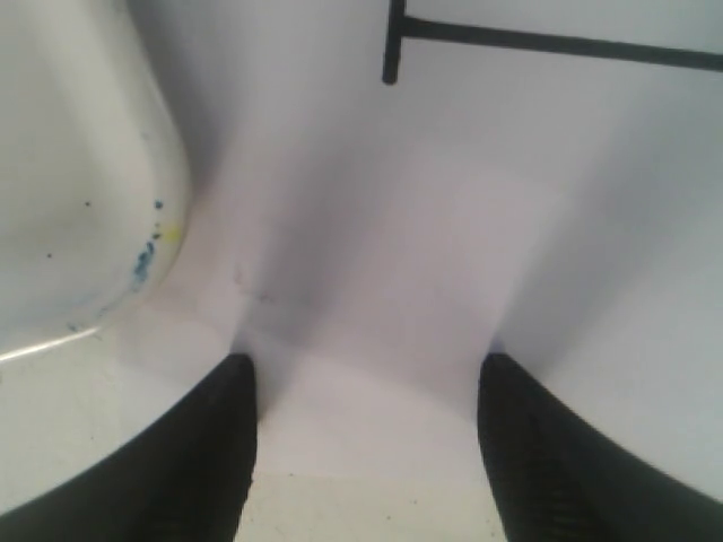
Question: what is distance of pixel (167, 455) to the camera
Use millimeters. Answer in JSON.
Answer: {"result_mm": 79}

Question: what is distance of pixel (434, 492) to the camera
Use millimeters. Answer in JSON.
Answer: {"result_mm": 132}

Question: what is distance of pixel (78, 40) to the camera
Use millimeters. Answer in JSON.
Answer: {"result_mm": 97}

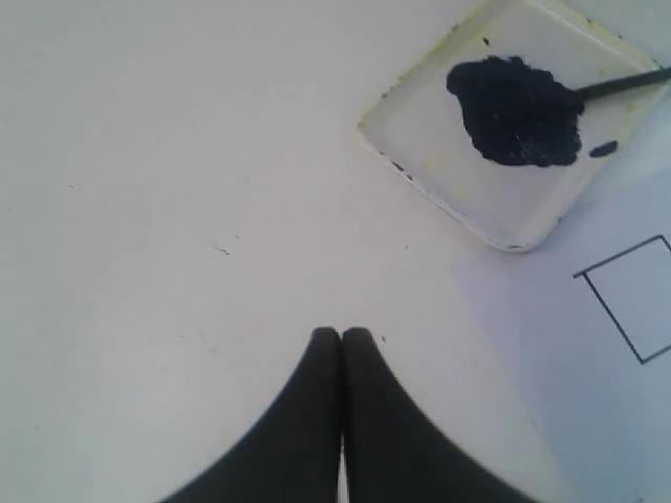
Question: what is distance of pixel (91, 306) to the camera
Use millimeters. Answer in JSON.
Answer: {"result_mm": 404}

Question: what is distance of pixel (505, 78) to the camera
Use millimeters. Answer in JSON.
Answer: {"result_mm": 498}

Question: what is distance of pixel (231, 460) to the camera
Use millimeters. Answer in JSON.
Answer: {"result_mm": 69}

